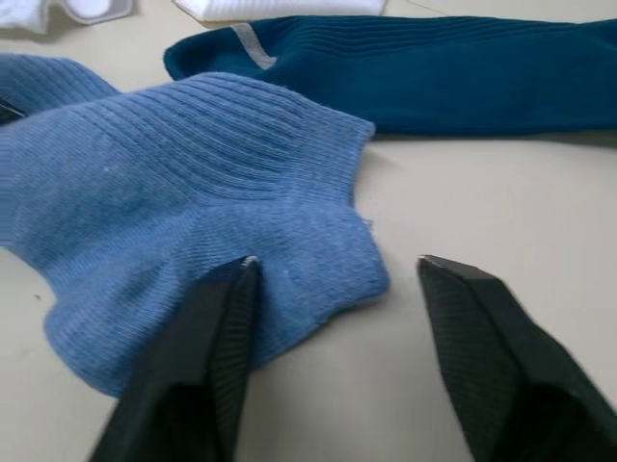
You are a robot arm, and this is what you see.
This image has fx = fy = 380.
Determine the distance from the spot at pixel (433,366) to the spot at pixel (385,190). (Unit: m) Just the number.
0.059
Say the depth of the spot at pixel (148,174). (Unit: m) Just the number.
0.111
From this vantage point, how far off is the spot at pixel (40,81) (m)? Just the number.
0.142
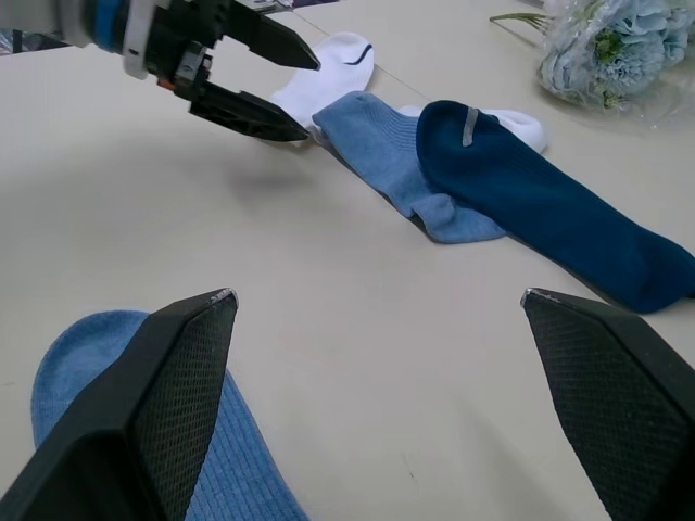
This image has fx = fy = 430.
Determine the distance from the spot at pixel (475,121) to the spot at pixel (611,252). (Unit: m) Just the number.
0.137
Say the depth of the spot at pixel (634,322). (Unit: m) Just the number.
0.074
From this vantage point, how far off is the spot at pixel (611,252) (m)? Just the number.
0.254
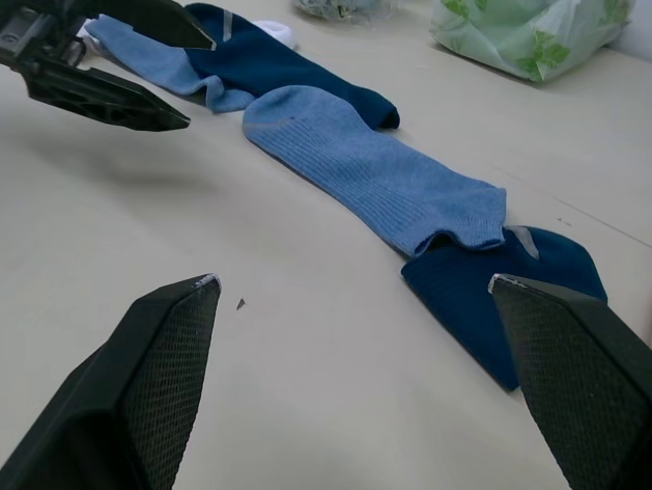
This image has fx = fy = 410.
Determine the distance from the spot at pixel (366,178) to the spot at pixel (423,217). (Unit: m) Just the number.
0.054
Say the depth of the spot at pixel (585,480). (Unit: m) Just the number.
0.068
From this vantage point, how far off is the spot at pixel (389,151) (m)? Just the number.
0.295
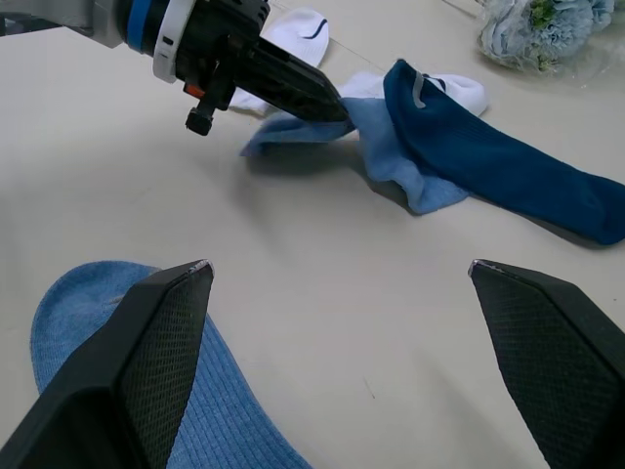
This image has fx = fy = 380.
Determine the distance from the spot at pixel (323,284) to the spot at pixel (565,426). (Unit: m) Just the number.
0.158
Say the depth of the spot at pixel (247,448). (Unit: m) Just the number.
0.157
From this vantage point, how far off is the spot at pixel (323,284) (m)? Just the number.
0.221
